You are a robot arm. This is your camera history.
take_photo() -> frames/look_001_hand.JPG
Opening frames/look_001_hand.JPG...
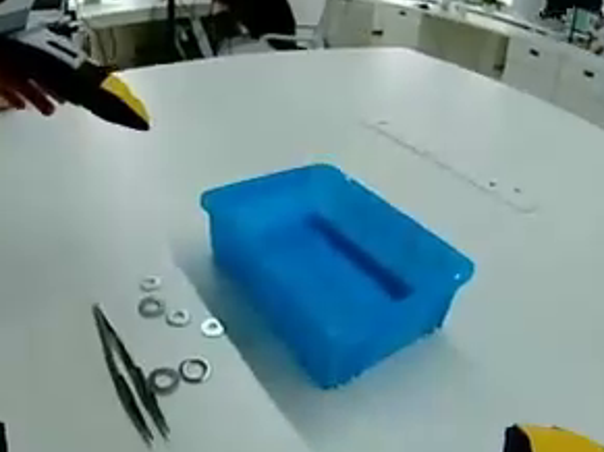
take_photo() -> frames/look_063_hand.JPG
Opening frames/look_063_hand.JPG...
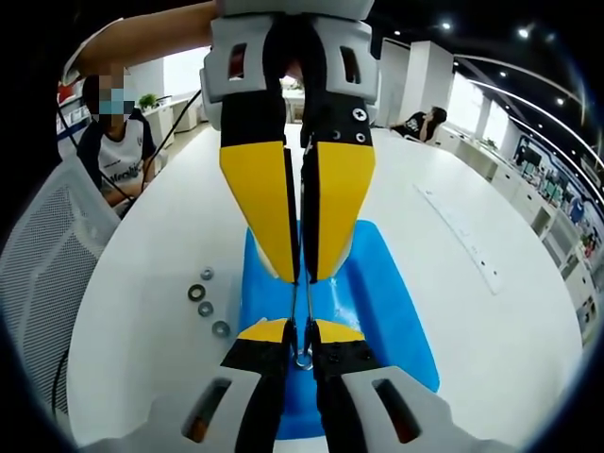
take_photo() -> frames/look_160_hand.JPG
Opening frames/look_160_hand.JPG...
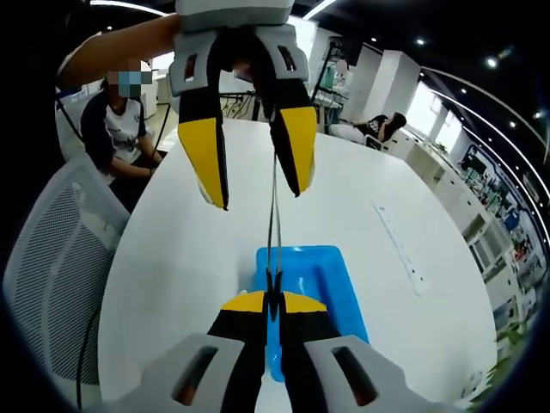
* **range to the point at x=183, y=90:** 8.0 cm
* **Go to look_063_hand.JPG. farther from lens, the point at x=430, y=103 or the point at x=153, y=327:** the point at x=430, y=103
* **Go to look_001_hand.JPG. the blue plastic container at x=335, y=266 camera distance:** 34.1 cm
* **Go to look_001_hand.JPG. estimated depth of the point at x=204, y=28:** 230.1 cm
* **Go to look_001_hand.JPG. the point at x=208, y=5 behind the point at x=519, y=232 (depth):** 178.5 cm
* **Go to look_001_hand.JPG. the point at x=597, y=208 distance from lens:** 48.3 cm
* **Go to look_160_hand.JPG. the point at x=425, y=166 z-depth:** 218.2 cm
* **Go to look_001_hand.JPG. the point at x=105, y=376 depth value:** 23.4 cm
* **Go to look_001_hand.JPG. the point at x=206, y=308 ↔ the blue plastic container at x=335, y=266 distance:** 10.6 cm
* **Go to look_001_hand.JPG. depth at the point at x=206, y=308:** 29.3 cm
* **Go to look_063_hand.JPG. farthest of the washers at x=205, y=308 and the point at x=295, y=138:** the point at x=295, y=138
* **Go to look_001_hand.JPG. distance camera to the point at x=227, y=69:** 85.1 cm
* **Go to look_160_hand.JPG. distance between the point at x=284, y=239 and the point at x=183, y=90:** 27.2 cm
